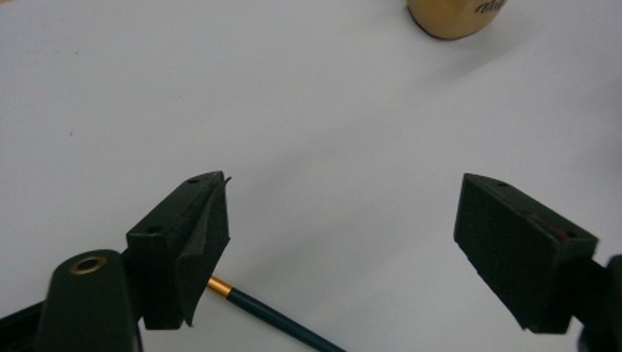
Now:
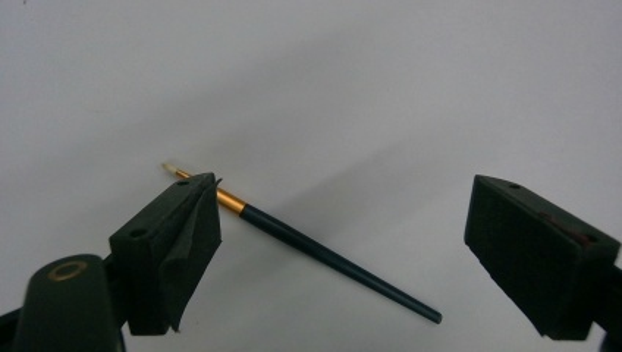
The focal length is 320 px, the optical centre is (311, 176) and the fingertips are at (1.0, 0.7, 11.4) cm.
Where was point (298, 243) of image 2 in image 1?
[278, 323]
